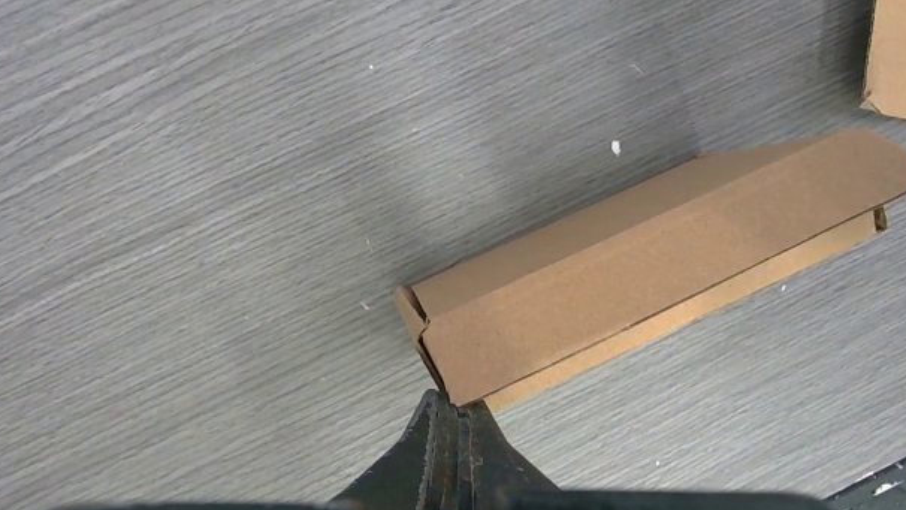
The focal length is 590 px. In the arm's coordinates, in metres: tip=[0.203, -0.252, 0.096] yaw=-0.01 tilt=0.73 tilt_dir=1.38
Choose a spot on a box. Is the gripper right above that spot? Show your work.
Box: pixel (535, 311)
Spot straight below the gripper: (423, 350)
Gap right in the image ≈ 0.019 m
Gap up in the image ≈ 0.025 m
Image right, in the arm's axes = (cos(yaw), sin(yaw)) = (cos(-0.01), sin(-0.01)) = (1.000, -0.010)
Image up, in the arm's axes = (-sin(yaw), cos(yaw)) = (0.010, 1.000)
Move = gap right · image right + gap up · image up = 0.019 · (1.000, -0.010) + 0.025 · (0.010, 1.000) = (0.019, 0.025) m
Target = tip + move = (0.203, -0.252) + (0.019, 0.025) = (0.222, -0.227) m
Length of the move = √(0.019² + 0.025²) = 0.031 m
Lined up (within 0.02 m)? 0.031 ≥ 0.02, so no
